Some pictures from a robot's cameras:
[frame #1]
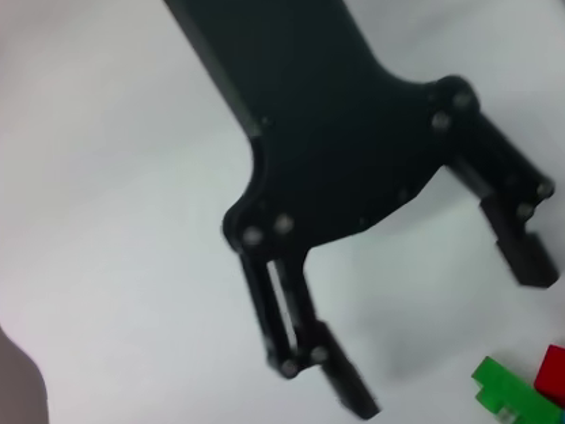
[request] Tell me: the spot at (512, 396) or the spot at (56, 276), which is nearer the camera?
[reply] The spot at (512, 396) is closer to the camera.
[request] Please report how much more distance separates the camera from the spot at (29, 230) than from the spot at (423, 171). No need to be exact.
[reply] 0.20 m behind.
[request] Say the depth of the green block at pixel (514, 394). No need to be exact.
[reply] Maybe 0.27 m.
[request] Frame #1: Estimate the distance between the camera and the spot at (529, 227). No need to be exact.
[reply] 0.31 m.
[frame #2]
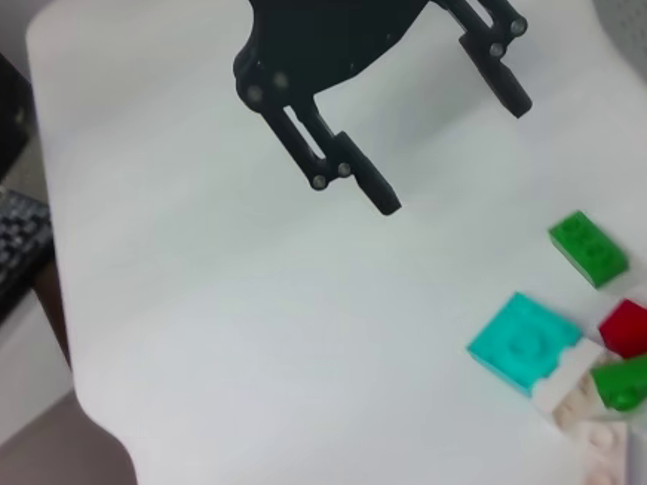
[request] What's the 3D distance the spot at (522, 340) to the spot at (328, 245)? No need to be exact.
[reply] They're about 0.12 m apart.
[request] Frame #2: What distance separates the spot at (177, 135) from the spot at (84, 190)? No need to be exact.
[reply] Straight line: 0.07 m.
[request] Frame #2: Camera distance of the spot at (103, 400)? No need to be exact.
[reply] 0.45 m.
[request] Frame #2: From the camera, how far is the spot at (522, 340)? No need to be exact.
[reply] Close to 0.35 m.
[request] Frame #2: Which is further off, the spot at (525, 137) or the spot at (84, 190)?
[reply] The farther one is the spot at (84, 190).
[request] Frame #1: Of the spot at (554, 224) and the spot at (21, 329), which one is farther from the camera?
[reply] I think the spot at (21, 329).
